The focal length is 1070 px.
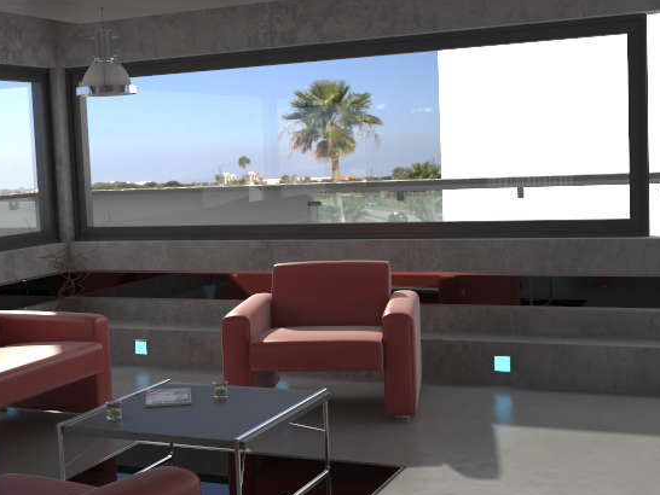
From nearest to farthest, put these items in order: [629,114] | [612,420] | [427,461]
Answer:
[427,461]
[612,420]
[629,114]

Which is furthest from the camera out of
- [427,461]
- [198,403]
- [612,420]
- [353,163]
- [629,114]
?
[353,163]

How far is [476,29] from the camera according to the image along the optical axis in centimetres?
775

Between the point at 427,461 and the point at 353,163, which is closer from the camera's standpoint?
the point at 427,461

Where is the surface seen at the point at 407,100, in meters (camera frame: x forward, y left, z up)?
(8.06, -0.58, 1.09)

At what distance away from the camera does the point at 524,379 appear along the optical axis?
7360 millimetres

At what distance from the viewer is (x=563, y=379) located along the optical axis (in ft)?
23.8

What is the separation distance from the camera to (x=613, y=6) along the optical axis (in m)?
7.29

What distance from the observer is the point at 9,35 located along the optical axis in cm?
838

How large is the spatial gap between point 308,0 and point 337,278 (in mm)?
2228

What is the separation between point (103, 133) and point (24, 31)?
3.54 ft

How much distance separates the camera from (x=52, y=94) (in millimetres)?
9008

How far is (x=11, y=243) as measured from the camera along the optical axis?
8539 mm

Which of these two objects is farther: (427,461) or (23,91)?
(23,91)

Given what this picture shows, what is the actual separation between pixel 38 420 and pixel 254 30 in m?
3.42

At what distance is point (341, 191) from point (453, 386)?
1.83 metres

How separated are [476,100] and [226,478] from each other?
3.66m

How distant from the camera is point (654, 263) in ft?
24.1

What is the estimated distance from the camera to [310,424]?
21.3 feet

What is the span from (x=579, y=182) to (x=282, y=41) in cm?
244

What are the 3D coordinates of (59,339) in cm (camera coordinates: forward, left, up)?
(677, 173, -59)

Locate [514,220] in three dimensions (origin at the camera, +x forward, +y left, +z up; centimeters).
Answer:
(786, -132, 20)

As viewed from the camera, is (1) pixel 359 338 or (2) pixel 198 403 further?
(1) pixel 359 338
